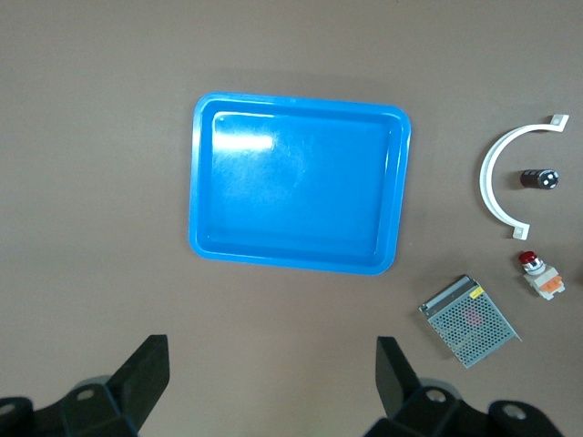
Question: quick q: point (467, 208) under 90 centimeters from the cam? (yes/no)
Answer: Yes

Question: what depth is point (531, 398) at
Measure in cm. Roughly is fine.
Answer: 62 centimeters

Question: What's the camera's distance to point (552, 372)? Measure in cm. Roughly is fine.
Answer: 62 centimeters

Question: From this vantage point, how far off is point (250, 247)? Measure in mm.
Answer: 595 millimeters

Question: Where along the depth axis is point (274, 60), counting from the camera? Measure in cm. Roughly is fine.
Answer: 55 centimeters

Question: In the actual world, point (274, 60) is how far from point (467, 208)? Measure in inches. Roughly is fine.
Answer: 15 inches

